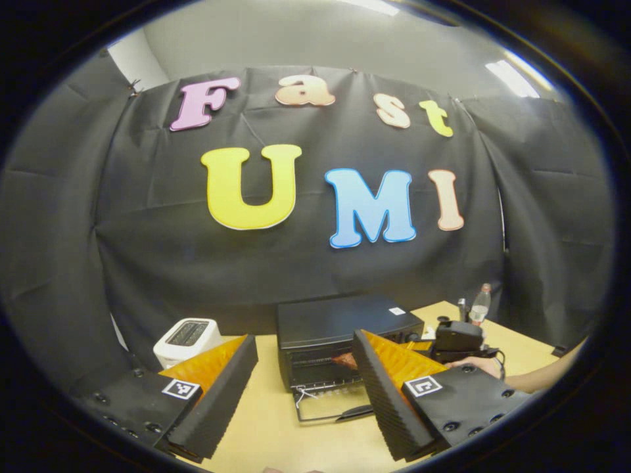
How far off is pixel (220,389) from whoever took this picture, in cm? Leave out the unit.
6.3
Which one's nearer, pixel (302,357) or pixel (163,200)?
pixel (302,357)
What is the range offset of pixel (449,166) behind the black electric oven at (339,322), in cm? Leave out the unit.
39.0
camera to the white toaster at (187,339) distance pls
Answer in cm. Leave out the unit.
40.6
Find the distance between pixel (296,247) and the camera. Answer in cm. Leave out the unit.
71.5
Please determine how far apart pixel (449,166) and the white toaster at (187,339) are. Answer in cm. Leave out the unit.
132.5
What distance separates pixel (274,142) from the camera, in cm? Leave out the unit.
68.8
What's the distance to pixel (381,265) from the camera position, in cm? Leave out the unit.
78.2
